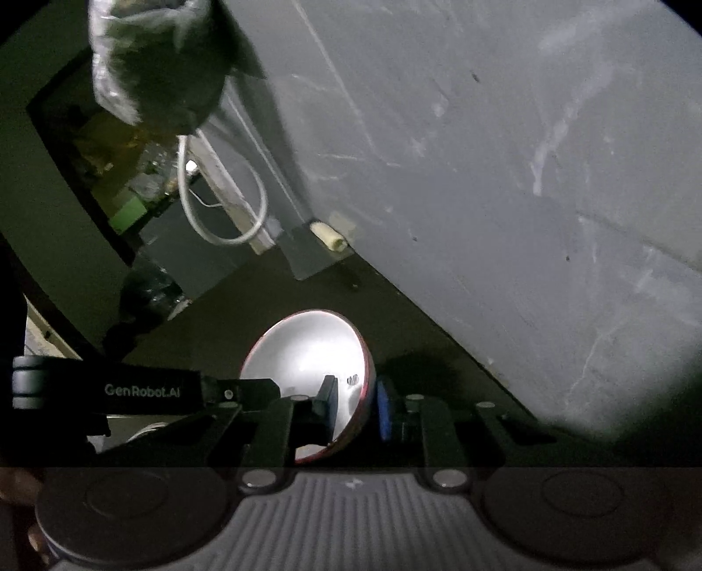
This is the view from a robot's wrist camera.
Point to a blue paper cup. Not in frame.
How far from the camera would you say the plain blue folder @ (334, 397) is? No plain blue folder in this image.
How far back from the lens is the plastic bag @ (154, 57)? Around 20.5 cm.
